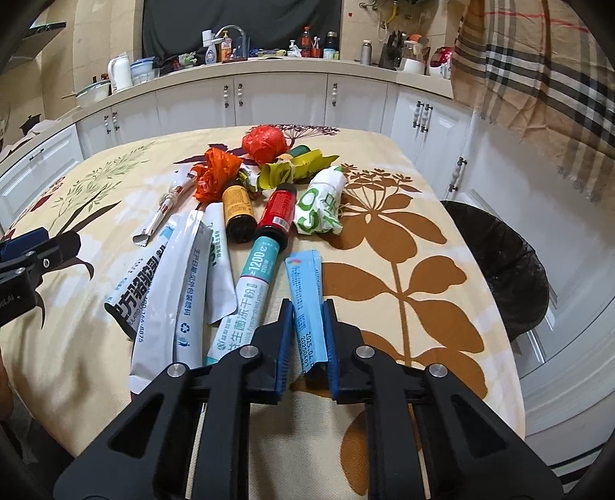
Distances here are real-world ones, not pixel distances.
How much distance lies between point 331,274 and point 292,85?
110.3cm

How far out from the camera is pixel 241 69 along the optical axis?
0.836 m

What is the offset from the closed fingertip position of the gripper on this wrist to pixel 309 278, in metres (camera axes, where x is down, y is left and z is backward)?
(-0.019, 0.001, -0.008)

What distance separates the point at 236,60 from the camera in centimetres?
87.2

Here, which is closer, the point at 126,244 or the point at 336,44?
the point at 126,244

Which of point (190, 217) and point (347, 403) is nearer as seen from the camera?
point (347, 403)

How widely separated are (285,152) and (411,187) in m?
0.152

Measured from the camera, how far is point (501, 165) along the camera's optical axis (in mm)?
425

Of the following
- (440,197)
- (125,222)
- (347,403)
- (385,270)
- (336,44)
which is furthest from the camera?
(336,44)

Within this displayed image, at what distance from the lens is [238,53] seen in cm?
114.2

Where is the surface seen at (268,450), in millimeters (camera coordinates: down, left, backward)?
(90, 18, -76)

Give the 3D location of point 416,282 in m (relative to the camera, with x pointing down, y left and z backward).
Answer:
(0.024, -0.075, -0.152)

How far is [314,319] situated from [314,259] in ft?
0.176

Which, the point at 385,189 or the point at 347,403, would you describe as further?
the point at 385,189

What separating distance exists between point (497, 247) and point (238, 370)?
0.506 metres

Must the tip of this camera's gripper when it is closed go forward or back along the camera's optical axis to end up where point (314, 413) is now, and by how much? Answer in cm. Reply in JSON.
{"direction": "back", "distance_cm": 3.8}

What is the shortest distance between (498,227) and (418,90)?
0.739 m

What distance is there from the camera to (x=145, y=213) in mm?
202

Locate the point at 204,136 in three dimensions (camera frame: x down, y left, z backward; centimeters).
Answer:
(-21.7, 20.3, -39.3)

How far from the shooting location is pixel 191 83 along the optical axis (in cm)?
85.6

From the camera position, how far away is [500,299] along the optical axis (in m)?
0.335

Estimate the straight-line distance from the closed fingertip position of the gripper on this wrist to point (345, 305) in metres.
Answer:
0.023

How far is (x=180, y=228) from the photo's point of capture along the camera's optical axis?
0.392ft

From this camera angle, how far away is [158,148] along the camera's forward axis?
36.1 centimetres

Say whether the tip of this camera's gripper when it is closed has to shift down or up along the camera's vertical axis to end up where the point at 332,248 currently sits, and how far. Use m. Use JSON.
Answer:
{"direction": "up", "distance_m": 0.036}

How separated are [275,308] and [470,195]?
683mm

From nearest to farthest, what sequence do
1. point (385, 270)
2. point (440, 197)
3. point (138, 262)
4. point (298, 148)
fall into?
1. point (138, 262)
2. point (385, 270)
3. point (298, 148)
4. point (440, 197)
